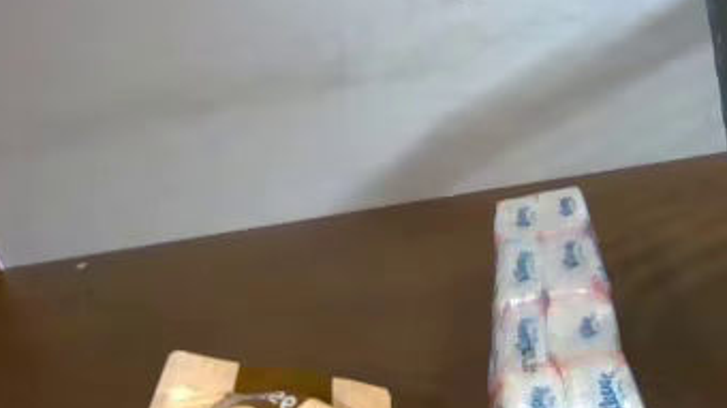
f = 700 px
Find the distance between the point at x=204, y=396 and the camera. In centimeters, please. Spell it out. Forty-one centimetres.
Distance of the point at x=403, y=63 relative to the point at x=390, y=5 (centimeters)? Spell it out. Five centimetres.
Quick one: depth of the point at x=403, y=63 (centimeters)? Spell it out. Sixty centimetres.
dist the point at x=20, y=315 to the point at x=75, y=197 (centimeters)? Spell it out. Thirteen centimetres.
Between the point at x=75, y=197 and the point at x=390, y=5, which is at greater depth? The point at x=75, y=197.
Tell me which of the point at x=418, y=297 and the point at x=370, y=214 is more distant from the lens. The point at x=370, y=214.
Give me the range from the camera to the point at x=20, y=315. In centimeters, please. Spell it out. Sixty-four centimetres.
